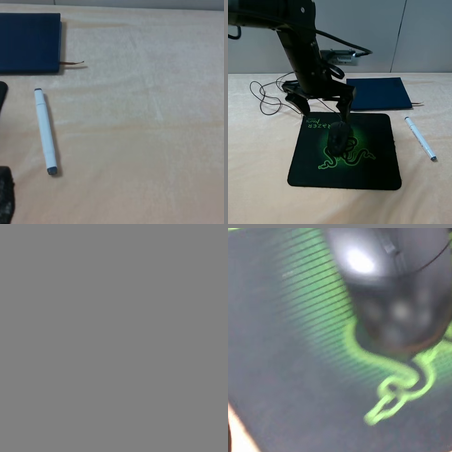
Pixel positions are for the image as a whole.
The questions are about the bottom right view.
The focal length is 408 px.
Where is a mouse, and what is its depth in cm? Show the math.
Location: (381, 245)
Opposite edges: (337, 266), (447, 229)
Apparent size = sqrt((447 - 337)^2 + (266 - 229)^2) = 116 px
Physical size ≈ 5.4 cm
Depth = focal length * physical size / apparent size = 408 * 5.4 / 116 = 19.0 cm
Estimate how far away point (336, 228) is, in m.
0.18
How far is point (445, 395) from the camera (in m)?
0.26
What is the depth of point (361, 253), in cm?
18.4
